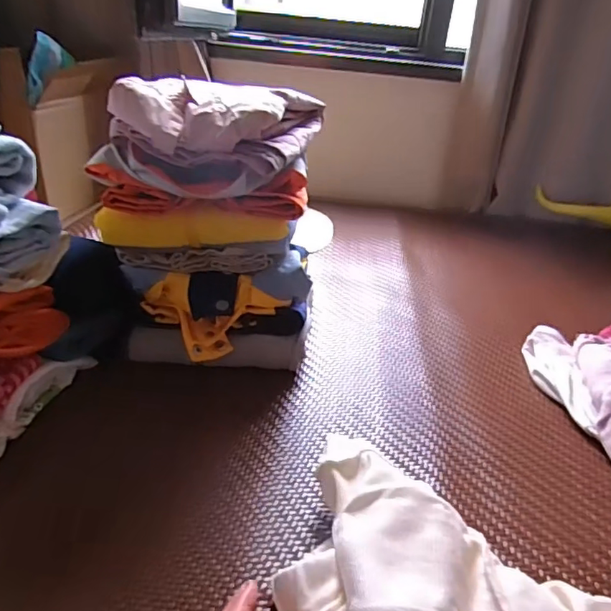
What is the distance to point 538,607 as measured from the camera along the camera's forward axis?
1.210 ft

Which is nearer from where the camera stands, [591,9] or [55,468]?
[55,468]

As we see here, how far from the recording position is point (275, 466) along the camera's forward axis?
552mm

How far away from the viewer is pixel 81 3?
1228mm

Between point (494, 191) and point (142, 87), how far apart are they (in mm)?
1013

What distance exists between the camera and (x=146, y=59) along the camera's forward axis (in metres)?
1.24

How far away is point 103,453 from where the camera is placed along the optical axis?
603 mm

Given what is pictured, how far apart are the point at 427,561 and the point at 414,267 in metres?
0.70

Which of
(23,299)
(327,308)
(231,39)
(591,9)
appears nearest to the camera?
(23,299)

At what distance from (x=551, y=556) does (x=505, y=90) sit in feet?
3.45

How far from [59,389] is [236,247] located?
260 millimetres

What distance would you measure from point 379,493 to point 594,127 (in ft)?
3.79

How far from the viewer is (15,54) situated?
37.12 inches

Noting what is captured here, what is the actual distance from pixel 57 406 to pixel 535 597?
0.50m

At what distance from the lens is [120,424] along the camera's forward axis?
24.79 inches

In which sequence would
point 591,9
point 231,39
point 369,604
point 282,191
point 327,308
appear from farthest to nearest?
point 231,39, point 591,9, point 327,308, point 282,191, point 369,604

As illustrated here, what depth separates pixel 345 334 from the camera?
2.644ft

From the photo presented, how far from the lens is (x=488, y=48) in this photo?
1187 mm

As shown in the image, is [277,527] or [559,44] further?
[559,44]

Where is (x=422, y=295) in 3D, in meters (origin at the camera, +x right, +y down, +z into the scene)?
(0.203, -0.018, 0.930)

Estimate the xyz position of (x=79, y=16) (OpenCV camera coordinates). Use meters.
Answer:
(-0.521, -0.668, 1.234)

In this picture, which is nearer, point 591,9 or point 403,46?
point 591,9

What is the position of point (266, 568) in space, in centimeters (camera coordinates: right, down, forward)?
(-3.2, 21.8, 44.3)
